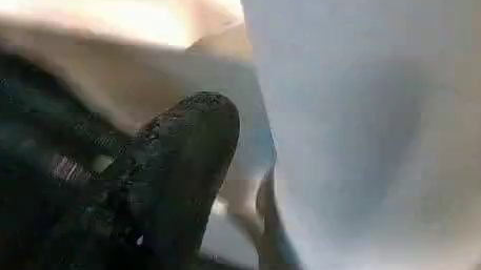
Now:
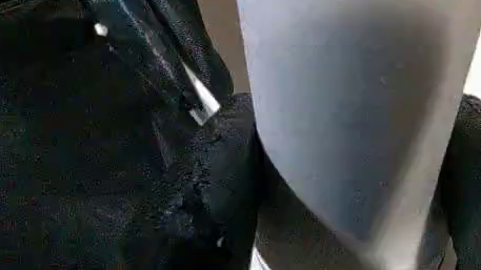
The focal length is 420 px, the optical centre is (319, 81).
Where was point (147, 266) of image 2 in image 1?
on the gripper
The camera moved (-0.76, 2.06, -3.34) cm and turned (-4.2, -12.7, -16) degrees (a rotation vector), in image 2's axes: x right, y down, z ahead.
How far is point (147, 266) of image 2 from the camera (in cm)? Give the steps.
Same point in image 1: it moves with the camera, so can't triangulate
Depth ~ 5.8 cm
